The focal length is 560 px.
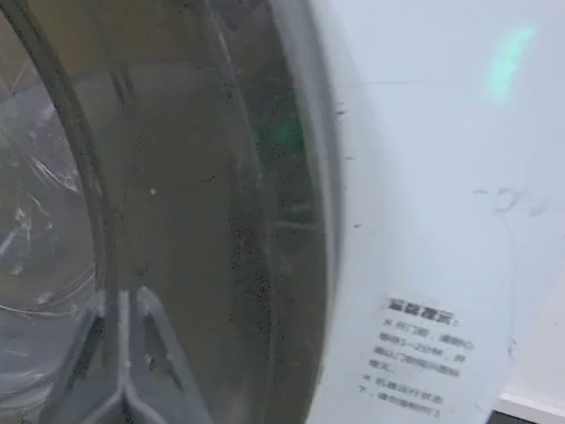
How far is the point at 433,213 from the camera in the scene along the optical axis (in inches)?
7.81

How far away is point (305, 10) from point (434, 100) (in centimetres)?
4.6

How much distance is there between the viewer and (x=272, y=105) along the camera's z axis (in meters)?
0.16

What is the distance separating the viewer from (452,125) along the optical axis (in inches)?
7.35

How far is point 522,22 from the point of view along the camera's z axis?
173 mm

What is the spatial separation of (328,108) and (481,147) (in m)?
0.04

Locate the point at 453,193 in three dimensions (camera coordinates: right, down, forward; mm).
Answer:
(50, -5, 194)

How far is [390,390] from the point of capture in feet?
0.75

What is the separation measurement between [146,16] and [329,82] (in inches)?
2.44

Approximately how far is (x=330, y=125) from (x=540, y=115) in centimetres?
5.5

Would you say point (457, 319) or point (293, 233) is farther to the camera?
point (457, 319)

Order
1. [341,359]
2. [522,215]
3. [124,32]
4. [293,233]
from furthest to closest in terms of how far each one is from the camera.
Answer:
[341,359], [522,215], [293,233], [124,32]

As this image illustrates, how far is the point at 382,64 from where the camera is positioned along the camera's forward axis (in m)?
0.18

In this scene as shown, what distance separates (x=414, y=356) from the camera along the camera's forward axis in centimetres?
22.0

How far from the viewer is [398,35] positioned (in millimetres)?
180

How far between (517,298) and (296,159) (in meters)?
0.09

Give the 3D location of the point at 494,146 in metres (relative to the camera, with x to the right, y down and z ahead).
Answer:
(0.059, -0.018, 0.187)

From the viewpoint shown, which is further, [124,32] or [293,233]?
[293,233]

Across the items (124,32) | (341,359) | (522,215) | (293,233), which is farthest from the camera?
(341,359)

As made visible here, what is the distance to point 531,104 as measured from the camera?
18.0 cm

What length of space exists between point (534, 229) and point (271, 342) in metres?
0.09

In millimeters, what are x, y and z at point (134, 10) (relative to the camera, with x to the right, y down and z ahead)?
(-39, -54, 150)

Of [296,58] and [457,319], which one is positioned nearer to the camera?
[296,58]
